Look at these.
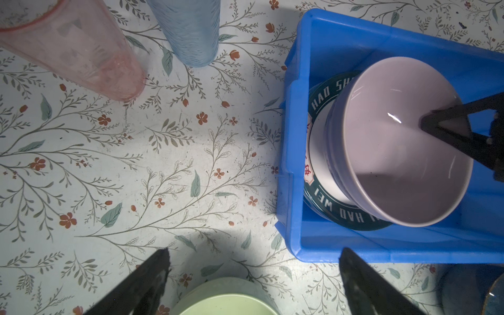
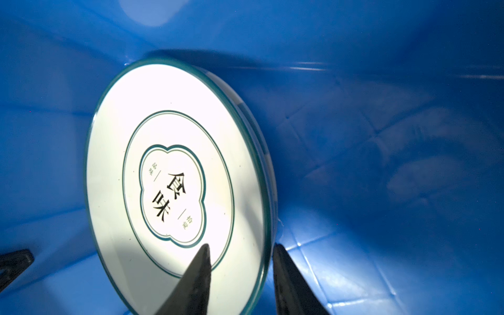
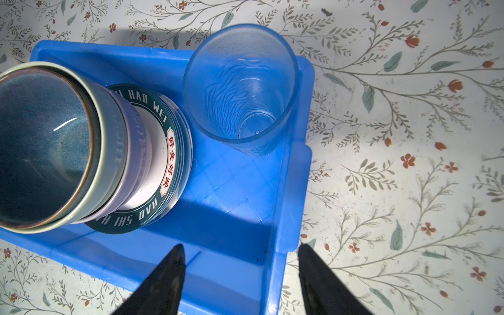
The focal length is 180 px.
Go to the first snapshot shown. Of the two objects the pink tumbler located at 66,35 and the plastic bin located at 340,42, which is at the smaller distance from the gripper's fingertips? pink tumbler
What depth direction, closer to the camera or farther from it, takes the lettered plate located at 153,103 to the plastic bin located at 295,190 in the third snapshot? closer
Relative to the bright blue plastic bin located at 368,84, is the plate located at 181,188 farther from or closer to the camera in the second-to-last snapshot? farther
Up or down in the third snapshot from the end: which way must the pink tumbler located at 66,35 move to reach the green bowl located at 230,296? down
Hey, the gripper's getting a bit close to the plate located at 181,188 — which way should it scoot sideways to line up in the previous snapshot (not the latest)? left
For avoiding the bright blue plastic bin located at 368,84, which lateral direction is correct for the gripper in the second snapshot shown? left
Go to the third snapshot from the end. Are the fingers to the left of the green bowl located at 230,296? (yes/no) no
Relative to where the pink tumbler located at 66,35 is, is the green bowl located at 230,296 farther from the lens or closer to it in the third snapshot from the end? farther
